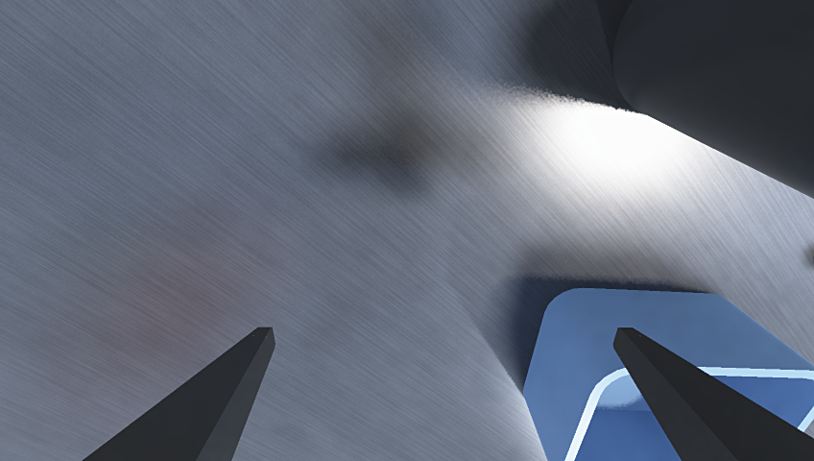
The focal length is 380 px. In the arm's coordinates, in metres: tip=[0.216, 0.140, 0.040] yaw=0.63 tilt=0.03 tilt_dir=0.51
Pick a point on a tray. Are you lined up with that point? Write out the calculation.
Tray: pixel (621, 410)
Where the gripper would land: (424, 219)
Gap right in the picture: about 0.112 m
Gap up in the picture: about -0.116 m
Picture right, in the arm's axes = (cos(yaw), sin(yaw)) = (cos(0.63), sin(0.63)) = (0.808, 0.589)
Picture up, in the arm's axes = (-sin(yaw), cos(yaw)) = (-0.589, 0.808)
Move = gap right * picture right + gap up * picture up = 0.112 * (0.808, 0.589) + (-0.116) * (-0.589, 0.808) = (0.159, -0.028) m
Target = tip + move = (0.216, 0.140) + (0.159, -0.028) = (0.375, 0.112) m
Distance to move = sqrt(0.159^2 + (-0.028)^2) = 0.161 m
Lined up (within 0.02 m)? 0.161 >= 0.02, so no
